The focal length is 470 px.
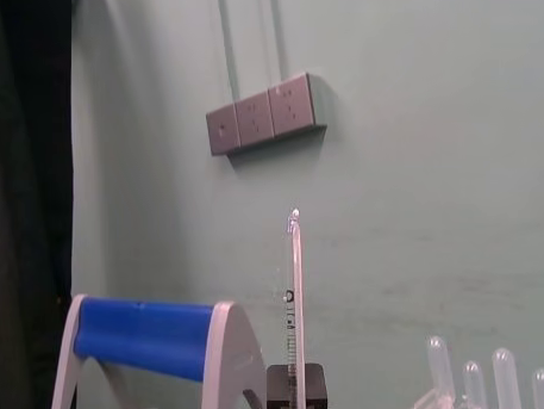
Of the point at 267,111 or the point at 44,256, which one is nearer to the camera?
the point at 267,111

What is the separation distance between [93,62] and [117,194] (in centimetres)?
38.7

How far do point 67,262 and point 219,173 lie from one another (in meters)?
0.520

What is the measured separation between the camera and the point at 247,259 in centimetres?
95.2

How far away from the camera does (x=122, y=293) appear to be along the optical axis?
1295 millimetres

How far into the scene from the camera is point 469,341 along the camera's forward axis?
65.5 centimetres

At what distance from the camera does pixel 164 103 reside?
1.104 meters

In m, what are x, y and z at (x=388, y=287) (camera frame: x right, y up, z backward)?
(0.183, -0.131, -0.737)

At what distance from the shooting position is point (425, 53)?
2.217 feet

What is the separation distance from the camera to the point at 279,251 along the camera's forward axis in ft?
2.918

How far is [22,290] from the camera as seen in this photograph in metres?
0.913

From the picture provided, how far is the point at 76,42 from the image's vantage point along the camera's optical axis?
1.376 m

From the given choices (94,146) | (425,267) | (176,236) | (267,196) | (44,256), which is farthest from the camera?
(94,146)

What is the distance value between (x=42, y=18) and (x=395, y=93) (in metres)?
1.019

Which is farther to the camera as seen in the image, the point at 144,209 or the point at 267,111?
the point at 144,209

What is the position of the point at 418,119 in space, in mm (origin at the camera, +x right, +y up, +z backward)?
(214, 124, -690)

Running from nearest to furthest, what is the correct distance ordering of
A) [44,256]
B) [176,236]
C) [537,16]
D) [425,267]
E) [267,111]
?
[537,16] < [425,267] < [267,111] < [44,256] < [176,236]

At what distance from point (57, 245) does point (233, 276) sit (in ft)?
1.700

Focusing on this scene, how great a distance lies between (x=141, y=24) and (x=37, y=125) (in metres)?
0.375

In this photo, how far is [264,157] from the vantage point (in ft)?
2.956

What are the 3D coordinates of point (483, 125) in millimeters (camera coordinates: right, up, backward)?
(283, 105, -628)

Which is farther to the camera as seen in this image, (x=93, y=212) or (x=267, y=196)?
(x=93, y=212)

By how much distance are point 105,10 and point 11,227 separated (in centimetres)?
66.7
